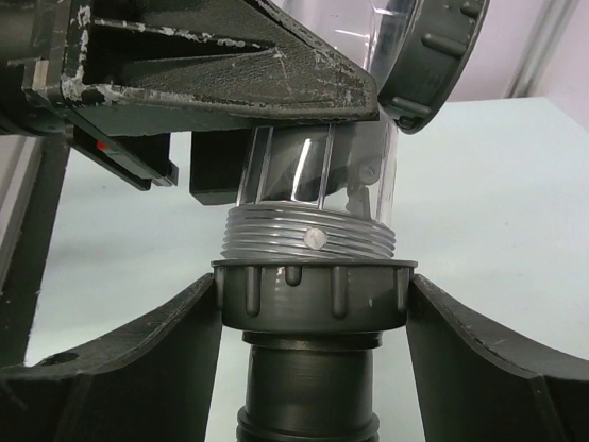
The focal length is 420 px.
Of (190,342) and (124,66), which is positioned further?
(124,66)

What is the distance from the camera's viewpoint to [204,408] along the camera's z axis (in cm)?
11.9

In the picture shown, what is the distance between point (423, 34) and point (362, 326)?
86 mm

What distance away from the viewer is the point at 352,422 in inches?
4.63

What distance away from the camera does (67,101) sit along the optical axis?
0.394 ft

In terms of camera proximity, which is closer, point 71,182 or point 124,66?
point 124,66

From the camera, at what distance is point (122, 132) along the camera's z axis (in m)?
0.131

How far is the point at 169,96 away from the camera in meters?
0.123

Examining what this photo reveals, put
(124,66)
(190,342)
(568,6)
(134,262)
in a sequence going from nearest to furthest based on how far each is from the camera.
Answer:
(190,342) → (124,66) → (134,262) → (568,6)

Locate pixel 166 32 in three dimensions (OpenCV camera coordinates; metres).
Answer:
(-0.038, -0.056, 0.128)

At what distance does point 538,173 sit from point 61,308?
0.546 metres

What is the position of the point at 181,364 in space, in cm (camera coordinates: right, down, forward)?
(-2.7, 3.5, 10.0)

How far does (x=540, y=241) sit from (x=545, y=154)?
0.180 m

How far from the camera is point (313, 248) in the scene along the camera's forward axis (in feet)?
0.404

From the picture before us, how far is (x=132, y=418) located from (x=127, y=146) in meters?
0.098

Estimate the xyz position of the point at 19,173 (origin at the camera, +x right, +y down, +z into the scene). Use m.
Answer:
(-0.312, -0.053, 0.485)

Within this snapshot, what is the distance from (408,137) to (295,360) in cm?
49.5

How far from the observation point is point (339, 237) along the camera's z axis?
0.414 ft

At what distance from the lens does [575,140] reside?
564 mm

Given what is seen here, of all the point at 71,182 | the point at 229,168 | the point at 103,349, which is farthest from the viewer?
the point at 71,182

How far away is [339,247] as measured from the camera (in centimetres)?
12.6

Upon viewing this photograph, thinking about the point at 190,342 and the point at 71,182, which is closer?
the point at 190,342

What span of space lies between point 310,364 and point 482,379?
55mm
